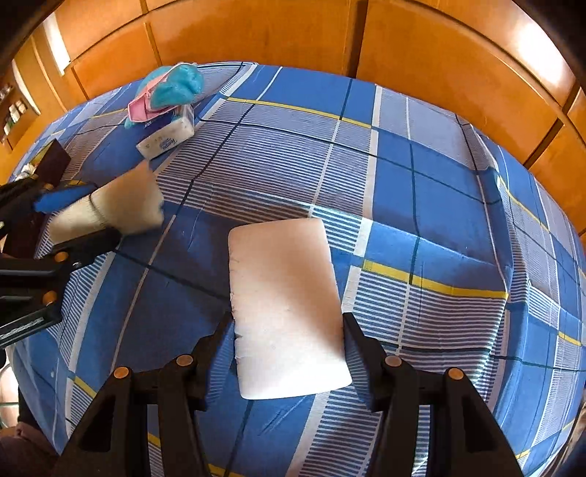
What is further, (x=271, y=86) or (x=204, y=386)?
(x=271, y=86)

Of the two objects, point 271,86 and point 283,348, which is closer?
point 283,348

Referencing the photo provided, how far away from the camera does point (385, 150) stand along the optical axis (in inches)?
7.09

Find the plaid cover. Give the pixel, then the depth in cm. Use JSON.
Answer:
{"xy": [421, 190], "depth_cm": 16.4}

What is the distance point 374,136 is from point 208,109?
0.577 ft

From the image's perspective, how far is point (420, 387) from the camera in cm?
6.1

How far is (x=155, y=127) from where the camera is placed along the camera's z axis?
150mm

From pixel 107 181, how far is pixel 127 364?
178 millimetres

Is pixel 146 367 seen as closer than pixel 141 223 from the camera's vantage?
Yes

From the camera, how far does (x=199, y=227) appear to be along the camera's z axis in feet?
0.471

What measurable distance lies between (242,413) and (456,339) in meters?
0.143

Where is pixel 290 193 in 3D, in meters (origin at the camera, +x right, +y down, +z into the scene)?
(0.002, -0.045, 0.156)

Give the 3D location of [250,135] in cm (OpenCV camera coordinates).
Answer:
(-3.4, -10.8, 18.0)

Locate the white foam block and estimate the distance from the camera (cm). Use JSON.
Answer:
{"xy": [288, 308], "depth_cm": 10.7}

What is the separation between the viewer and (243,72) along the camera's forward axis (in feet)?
0.738

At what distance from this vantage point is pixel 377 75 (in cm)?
24.0

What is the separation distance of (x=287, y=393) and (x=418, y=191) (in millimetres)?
177

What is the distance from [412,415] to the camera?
0.151 feet

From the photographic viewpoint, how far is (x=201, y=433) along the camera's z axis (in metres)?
0.093
